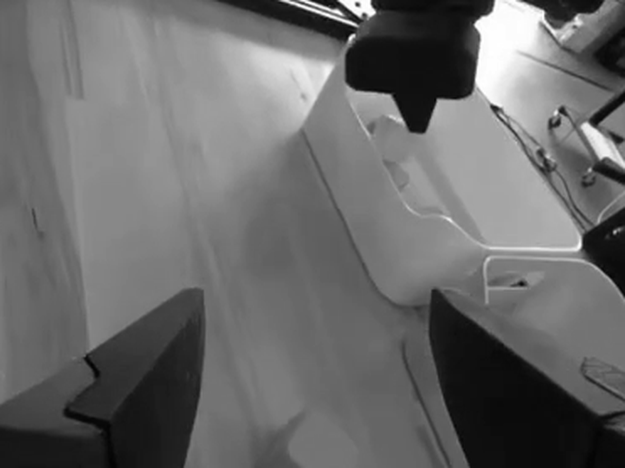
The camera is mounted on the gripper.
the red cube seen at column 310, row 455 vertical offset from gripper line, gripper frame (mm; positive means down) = 124
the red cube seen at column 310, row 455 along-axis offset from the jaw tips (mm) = 89
